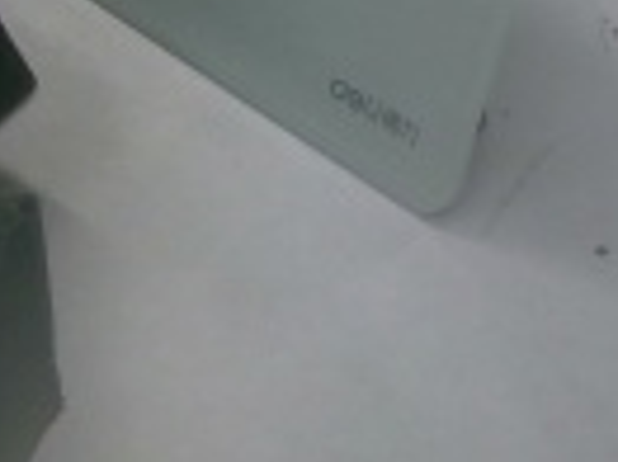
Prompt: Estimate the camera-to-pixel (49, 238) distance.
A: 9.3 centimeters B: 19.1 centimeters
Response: B: 19.1 centimeters

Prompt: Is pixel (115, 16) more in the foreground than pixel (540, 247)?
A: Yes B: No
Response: B: No

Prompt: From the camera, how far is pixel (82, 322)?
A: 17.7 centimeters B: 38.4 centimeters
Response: A: 17.7 centimeters

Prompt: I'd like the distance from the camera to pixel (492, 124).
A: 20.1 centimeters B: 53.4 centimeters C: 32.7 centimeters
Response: A: 20.1 centimeters

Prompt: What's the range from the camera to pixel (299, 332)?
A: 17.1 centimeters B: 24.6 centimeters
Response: A: 17.1 centimeters

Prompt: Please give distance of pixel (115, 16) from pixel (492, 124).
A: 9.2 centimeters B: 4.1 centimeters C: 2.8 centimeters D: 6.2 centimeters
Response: A: 9.2 centimeters

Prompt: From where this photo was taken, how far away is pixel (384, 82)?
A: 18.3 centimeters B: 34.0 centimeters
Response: A: 18.3 centimeters

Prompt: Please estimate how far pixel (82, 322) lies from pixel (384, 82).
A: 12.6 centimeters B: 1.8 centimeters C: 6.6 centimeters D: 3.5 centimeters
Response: C: 6.6 centimeters

